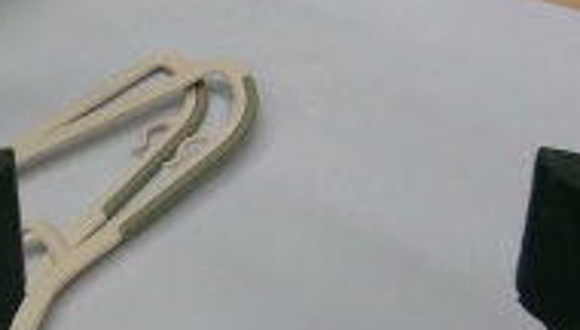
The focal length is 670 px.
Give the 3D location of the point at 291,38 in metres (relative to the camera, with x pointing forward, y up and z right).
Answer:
(0.410, 0.078, 0.000)

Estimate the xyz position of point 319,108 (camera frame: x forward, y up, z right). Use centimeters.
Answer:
(35.6, 3.0, 1.4)

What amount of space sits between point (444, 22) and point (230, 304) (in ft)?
0.79

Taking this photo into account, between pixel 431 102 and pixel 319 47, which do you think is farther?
pixel 319 47

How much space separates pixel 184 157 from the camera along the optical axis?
32.7 cm

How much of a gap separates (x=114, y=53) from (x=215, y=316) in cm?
21.1

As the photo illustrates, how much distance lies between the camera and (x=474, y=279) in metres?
0.27

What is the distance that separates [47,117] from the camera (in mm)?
356

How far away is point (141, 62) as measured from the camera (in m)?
0.39

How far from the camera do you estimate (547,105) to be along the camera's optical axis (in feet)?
1.16

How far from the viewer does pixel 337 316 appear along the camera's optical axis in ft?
0.85

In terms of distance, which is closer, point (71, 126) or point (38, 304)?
point (38, 304)

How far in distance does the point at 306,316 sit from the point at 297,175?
0.08 metres

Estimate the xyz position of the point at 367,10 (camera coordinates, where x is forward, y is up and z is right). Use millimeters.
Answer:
(433, 100, 49)

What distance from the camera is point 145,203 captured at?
0.30 meters

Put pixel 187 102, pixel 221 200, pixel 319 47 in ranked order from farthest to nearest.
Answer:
pixel 319 47 → pixel 187 102 → pixel 221 200

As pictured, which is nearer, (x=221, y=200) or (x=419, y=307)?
(x=419, y=307)

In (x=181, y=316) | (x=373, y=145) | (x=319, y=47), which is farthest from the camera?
(x=319, y=47)

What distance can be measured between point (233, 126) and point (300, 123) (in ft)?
0.12

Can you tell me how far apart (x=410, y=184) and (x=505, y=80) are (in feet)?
0.33

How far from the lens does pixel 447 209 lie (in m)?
0.30

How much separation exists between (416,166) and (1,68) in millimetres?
256

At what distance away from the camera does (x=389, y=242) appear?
0.28 meters
